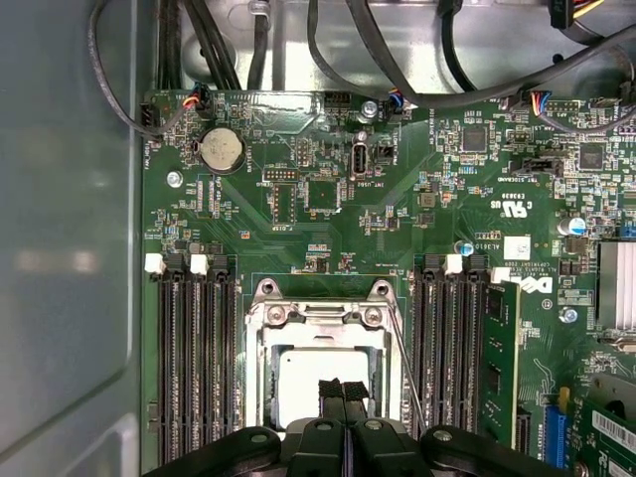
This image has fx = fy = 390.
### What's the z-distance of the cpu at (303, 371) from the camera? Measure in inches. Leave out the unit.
7.3

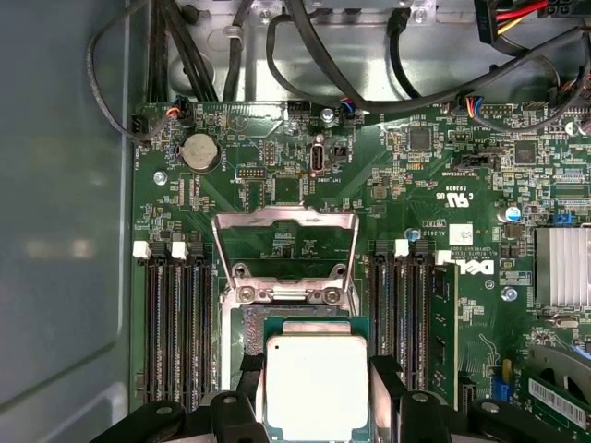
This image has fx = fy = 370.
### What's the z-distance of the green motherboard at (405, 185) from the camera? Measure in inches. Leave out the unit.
8.0

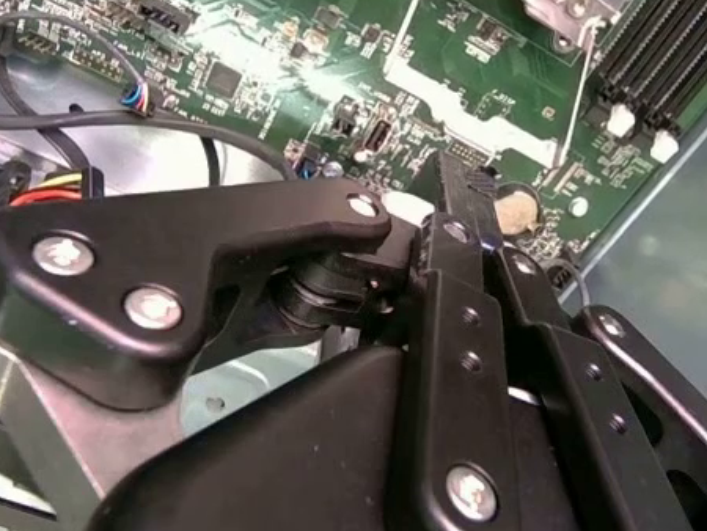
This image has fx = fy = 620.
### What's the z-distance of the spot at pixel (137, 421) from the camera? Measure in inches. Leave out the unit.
2.8

